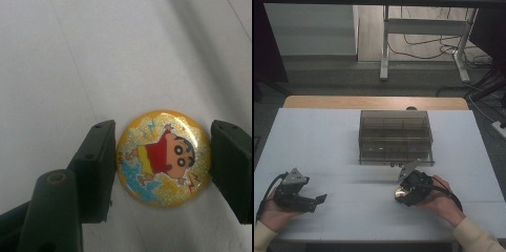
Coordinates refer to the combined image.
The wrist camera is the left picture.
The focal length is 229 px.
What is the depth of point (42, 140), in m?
0.112
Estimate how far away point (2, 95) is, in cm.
11.6
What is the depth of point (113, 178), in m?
0.090
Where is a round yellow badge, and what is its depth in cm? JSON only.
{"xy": [163, 158], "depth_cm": 8.6}
